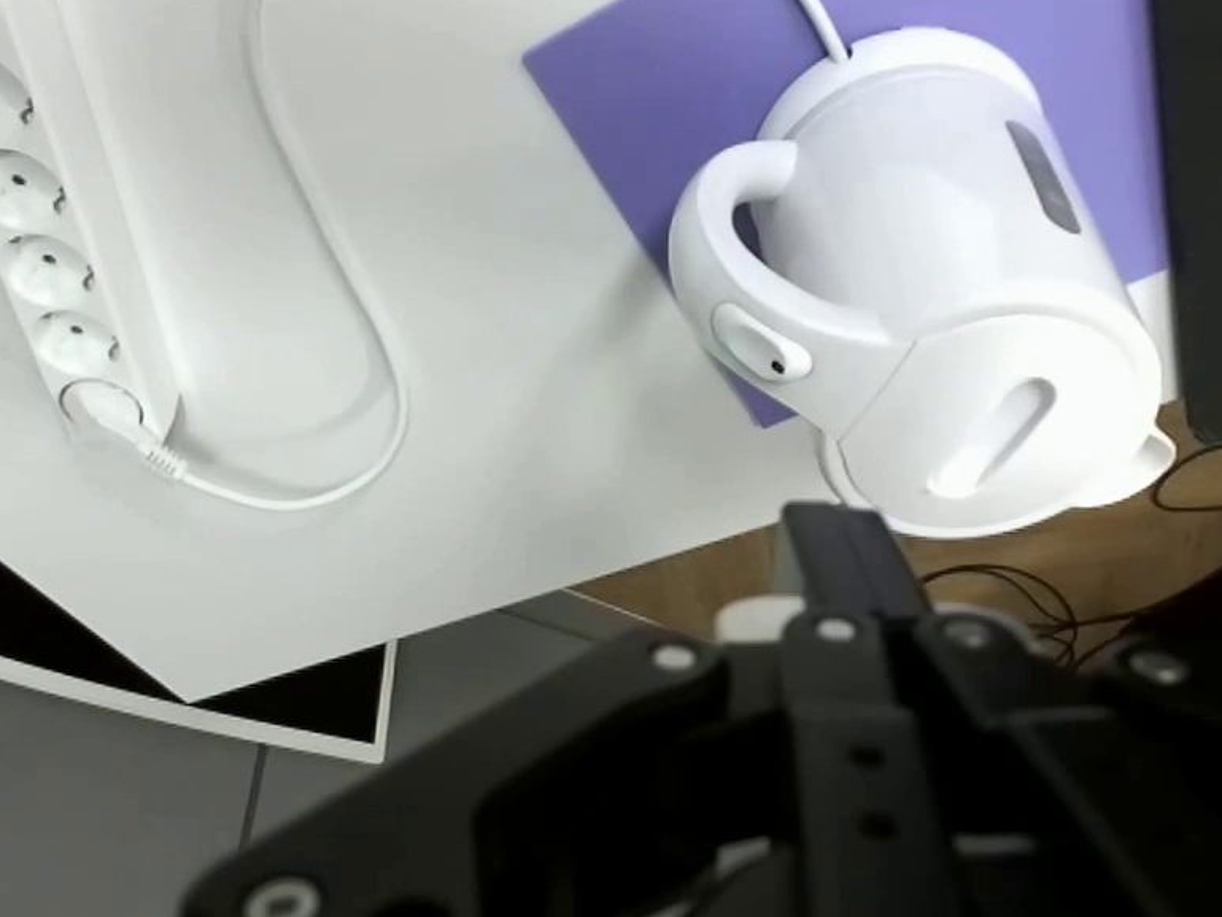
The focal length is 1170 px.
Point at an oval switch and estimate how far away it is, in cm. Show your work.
Pixel: (761, 342)
Endpoints: (712, 318), (803, 376)
Span in the image = √((803 − 712)² + (376 − 318)²) = 108 px
True span ≈ 3.7 cm
Depth = focal length × true span / span in the image = 1170 × 3.7 / 108 = 40.1 cm
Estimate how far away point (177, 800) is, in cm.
128.0
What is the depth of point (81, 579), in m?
0.735
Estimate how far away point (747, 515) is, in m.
0.717
